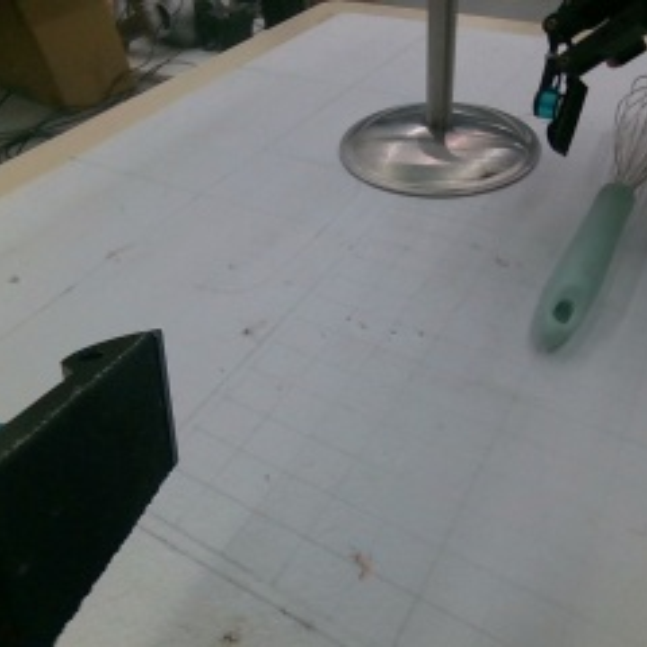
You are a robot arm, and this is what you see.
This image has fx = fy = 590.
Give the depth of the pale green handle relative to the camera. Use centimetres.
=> 28.8cm
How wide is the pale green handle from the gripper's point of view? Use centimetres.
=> 2.3cm
